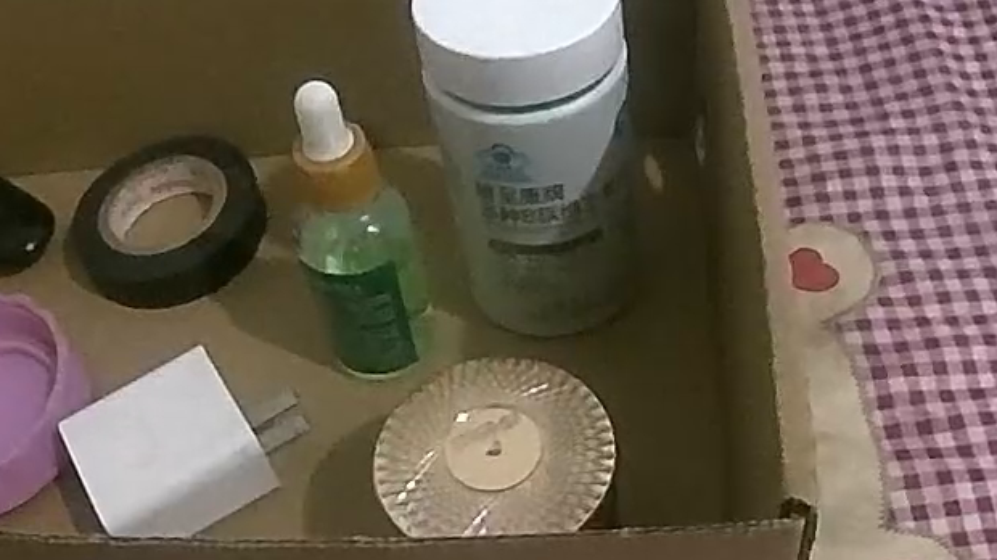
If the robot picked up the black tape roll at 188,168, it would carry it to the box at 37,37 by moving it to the left in the frame.
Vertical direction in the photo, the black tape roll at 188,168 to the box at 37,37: up.
